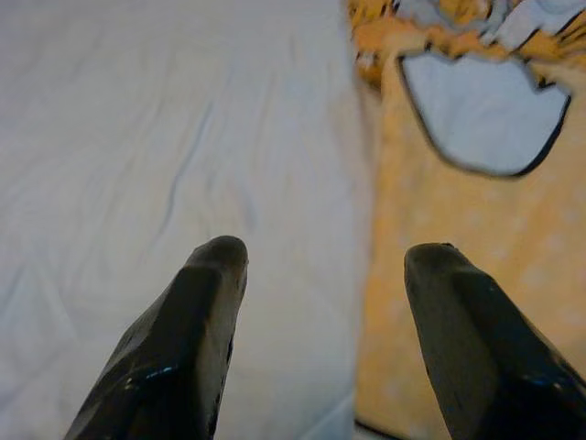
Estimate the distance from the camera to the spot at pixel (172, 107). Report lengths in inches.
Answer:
15.3
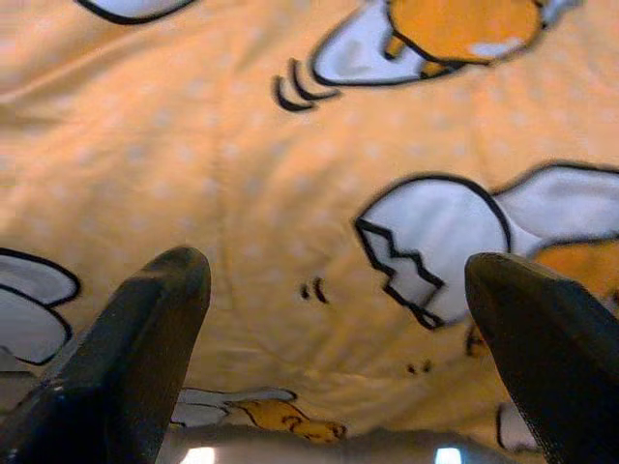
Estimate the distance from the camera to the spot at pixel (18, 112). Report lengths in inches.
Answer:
9.6
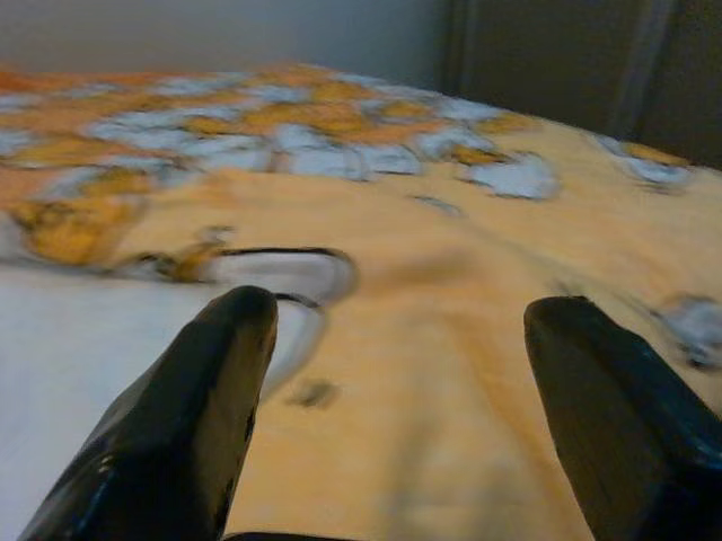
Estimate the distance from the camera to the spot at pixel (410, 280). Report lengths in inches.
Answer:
12.9
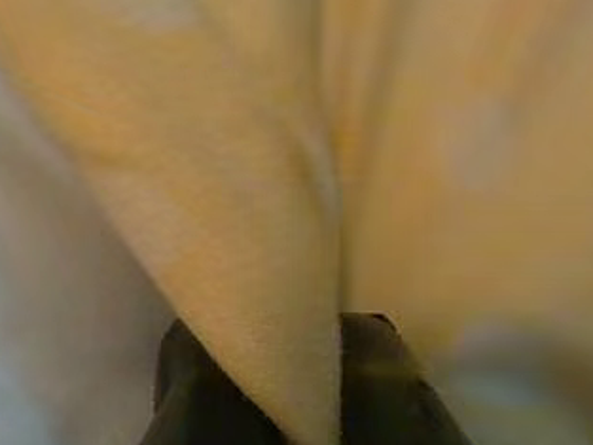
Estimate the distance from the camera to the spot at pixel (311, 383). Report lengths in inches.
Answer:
2.6
